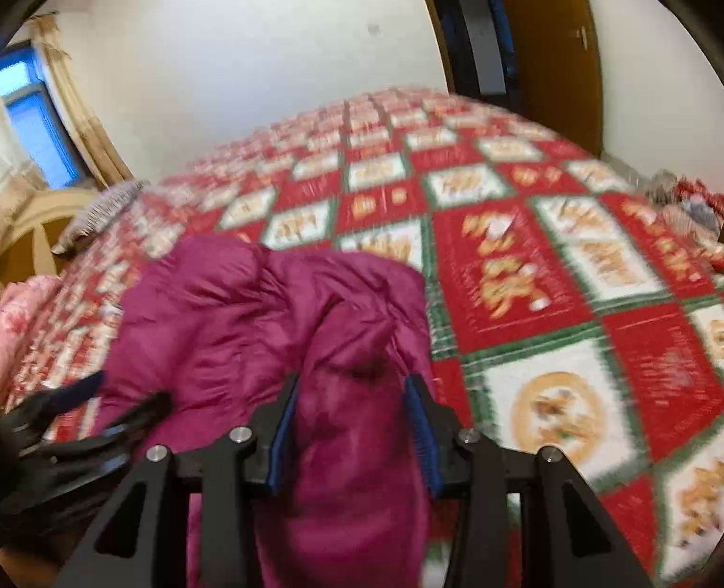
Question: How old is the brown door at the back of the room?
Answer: The photo can't show how old the door is.

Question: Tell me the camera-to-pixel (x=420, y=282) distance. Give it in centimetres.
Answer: Pixel (x=420, y=282) sits 18 centimeters from the camera.

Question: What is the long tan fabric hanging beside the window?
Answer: It is a curtain.

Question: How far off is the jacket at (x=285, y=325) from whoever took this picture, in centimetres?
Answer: Measured from the camera, the jacket at (x=285, y=325) is 17 centimeters away.

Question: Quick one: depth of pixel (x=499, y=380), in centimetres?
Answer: Measured from the camera, pixel (x=499, y=380) is 13 centimeters away.

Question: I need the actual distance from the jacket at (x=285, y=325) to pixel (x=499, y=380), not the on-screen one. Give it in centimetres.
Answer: The jacket at (x=285, y=325) and pixel (x=499, y=380) are 12 centimeters apart.

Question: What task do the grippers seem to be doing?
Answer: They seem to be handling a magenta piece of fabric, perhaps to fold it or lay it out.

